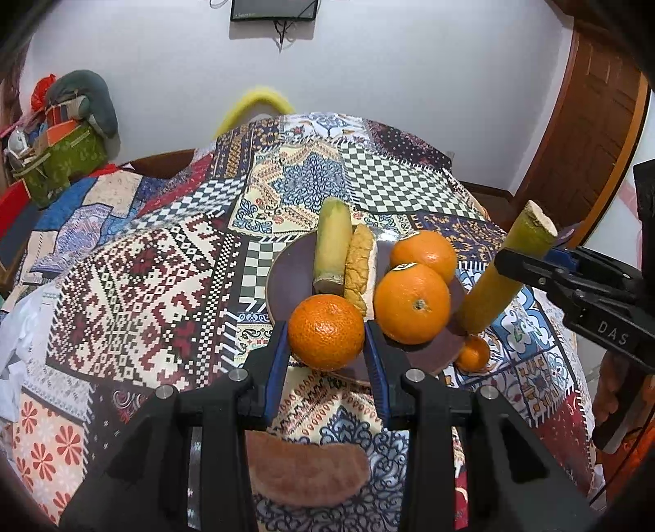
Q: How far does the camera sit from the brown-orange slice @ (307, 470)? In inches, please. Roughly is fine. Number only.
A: 4
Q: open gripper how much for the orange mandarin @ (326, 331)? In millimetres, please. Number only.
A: 34
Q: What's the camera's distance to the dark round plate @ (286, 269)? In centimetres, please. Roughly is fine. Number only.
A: 23
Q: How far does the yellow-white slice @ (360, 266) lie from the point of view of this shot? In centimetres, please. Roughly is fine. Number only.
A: 19
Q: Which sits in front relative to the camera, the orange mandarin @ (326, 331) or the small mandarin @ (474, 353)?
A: orange mandarin
